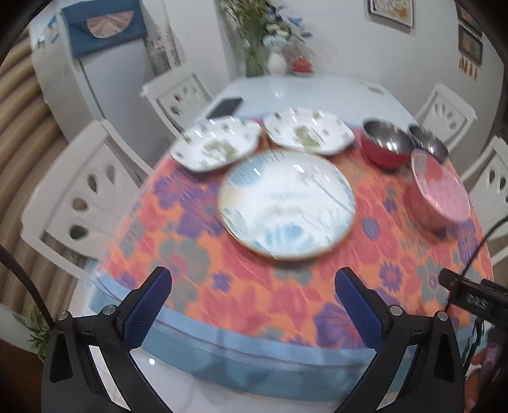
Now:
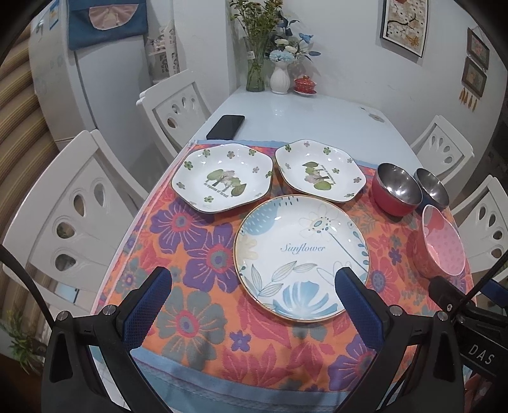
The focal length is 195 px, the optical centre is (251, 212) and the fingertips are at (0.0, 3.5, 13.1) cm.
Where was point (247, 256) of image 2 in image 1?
[232, 204]
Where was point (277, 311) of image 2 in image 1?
[257, 249]
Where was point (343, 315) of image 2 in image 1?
[329, 258]
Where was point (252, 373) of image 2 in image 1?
[230, 316]
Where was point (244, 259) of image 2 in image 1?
[230, 206]
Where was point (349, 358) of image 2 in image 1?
[337, 306]
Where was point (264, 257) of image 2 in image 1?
[248, 204]
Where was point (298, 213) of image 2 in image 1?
[284, 166]
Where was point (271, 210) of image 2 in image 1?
[258, 164]
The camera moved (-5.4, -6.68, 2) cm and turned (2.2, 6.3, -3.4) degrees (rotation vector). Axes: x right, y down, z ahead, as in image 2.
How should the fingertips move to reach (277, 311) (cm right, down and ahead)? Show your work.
Same point in image 1: (257, 249)
Lens distortion: too large to triangulate
Estimated depth: about 20.7 cm
Right of the camera: about 3.1 cm
Down from the camera: about 11.7 cm
From the fingertips = (right, down, depth) - fingertips = (3.1, 11.7, 20.7) - (0.0, 3.5, 13.1) = (3.1, 8.2, 7.6) cm
Between the fingers? no
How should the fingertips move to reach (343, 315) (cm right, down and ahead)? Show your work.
Same point in image 1: (329, 258)
Lens distortion: too large to triangulate
Estimated depth: about 22.0 cm
Right of the camera: about 12.7 cm
Down from the camera: about 14.3 cm
From the fingertips = (right, down, depth) - fingertips = (12.7, 14.3, 22.0) - (0.0, 3.5, 13.1) = (12.7, 10.8, 8.9) cm
Between the fingers? no
